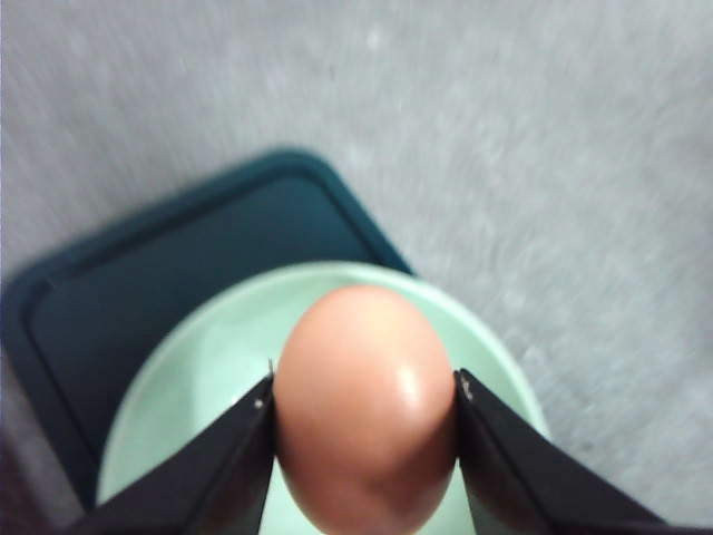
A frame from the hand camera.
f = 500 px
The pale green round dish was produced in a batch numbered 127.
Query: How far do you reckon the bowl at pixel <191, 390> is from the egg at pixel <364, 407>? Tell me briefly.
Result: roughly 10.4 cm
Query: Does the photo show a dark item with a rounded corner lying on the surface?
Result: Yes, a dark item with a rounded corner is lying on the surface.
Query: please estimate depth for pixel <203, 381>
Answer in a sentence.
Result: I'd say 18.2 cm.
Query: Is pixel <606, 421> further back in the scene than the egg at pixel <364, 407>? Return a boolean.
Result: True
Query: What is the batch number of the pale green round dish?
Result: 127
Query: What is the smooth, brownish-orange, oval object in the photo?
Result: An egg
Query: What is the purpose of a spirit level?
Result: A spirit level is used to check whether a surface is perfectly horizontal or vertical.
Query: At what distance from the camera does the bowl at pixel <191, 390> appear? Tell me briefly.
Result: Around 17.8 cm.
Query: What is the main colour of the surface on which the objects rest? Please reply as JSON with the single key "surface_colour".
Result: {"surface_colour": "grey"}
